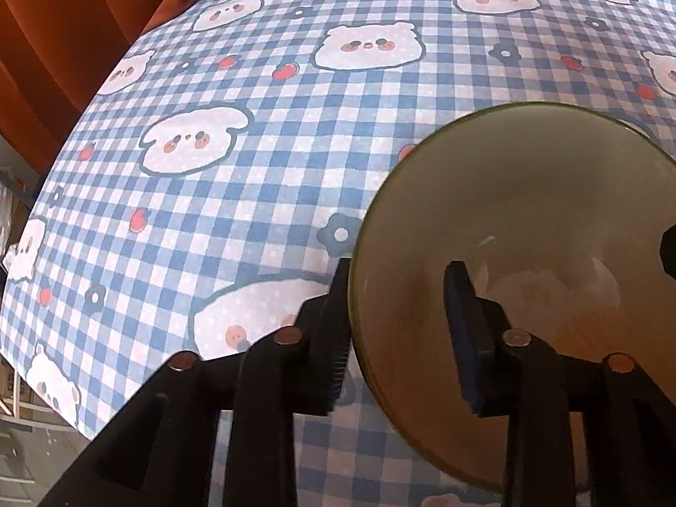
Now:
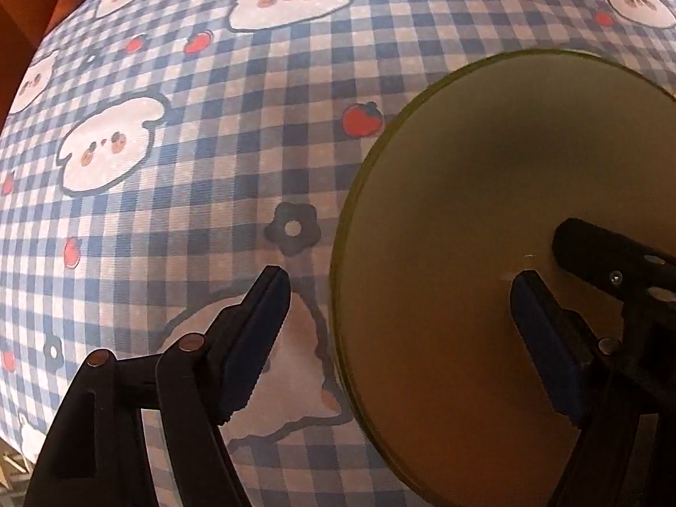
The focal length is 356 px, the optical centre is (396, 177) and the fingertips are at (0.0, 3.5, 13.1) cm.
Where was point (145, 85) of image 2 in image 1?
[233, 98]
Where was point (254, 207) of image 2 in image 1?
[311, 213]
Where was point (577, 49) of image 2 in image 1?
[608, 114]
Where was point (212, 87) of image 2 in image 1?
[293, 111]
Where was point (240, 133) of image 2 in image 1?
[311, 152]
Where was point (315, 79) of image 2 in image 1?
[381, 119]
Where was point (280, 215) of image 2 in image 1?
[332, 222]
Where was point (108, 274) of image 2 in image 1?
[169, 243]
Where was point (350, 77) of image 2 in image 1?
[411, 121]
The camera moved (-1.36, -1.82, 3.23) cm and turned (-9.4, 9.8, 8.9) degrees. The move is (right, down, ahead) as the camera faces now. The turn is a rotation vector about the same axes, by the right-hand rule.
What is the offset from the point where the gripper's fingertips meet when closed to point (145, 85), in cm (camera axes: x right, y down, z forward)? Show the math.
Match in image 1: (233, 98)
Lens distortion: too large to triangulate
Depth: about 21.7 cm
Right of the camera: about -19.4 cm
Down from the camera: about -7.1 cm
Offset = (right, down, depth) - fingertips = (-19.4, -7.1, 21.7) - (0.0, 3.5, 13.1) = (-19.4, -10.6, 8.6) cm
Between the fingers? no
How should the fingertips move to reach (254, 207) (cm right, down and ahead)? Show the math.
Match in image 1: (311, 213)
Lens distortion: small
Corrected for the turn = (311, 213) rotated by (9.4, -9.8, -8.9) degrees = (247, 173)
Disparity in y = 173 - 207 = -34 px
Pixels from centre = 173 - 177 = -4 px
Depth = (focal length * move down - pixels from centre * move ahead) / disparity = (356 * (-1.82) - (-4) * 3.23) / (-34) = (-647.92 - (-12.92)) / (-34) = -635 / (-34) = 18.7 cm
Right of the camera: about -8.0 cm
Down from the camera: about 1.7 cm
Offset = (right, down, depth) - fingertips = (-8.0, 1.7, 18.7) - (0.0, 3.5, 13.1) = (-8.0, -1.8, 5.6) cm
Between the fingers? no
